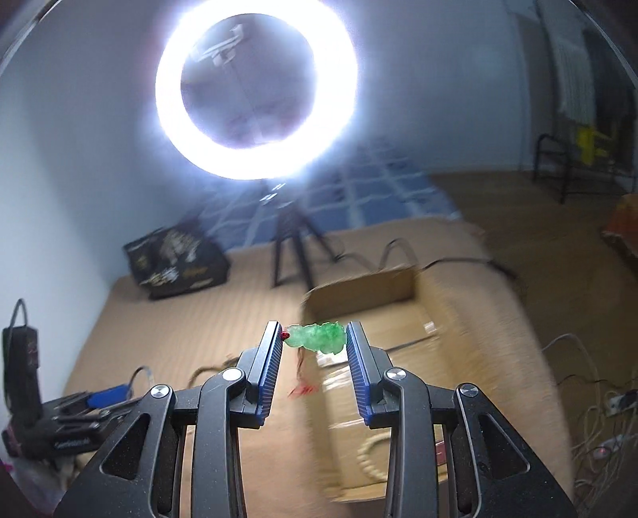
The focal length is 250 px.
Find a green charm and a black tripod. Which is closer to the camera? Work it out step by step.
Green charm: pixel (326, 337), depth ~ 11.8 cm
Black tripod: pixel (291, 220), depth ~ 33.8 cm
Compare the depths: 11.8 < 33.8
Closer to the camera: green charm
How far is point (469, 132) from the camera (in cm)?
122.8
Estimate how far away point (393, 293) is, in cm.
33.8
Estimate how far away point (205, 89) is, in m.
0.226
